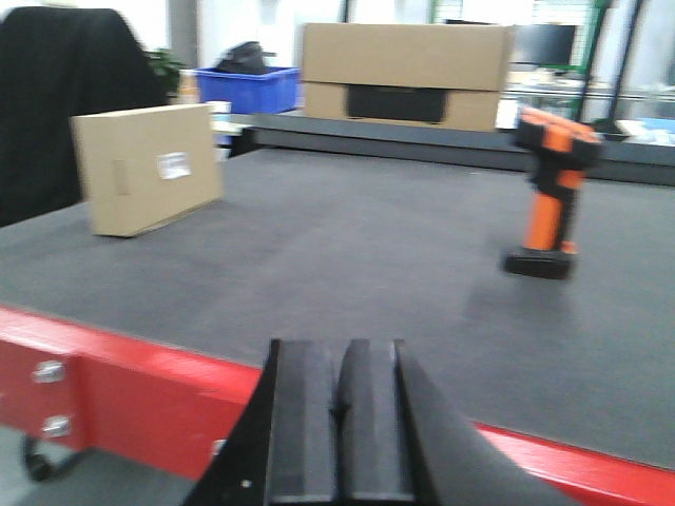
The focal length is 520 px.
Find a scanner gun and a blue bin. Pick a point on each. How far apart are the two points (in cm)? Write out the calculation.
Scanner gun: at (551, 190), depth ≈ 53.5 cm
Blue bin: at (245, 86), depth ≈ 202.4 cm
Gap across the image ≈ 78.2 cm
Depth gap = 202.4 − 53.5 = 148.9 cm
Distance = √(gap across the image² + depth gap²) = √(78.2² + 148.9²) = 168.2 cm
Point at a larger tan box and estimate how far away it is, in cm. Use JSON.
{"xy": [403, 77], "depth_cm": 115.9}
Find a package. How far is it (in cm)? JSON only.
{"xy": [146, 170], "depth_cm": 69.8}
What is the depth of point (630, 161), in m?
1.013
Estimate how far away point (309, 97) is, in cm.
125.0
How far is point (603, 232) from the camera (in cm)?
74.2
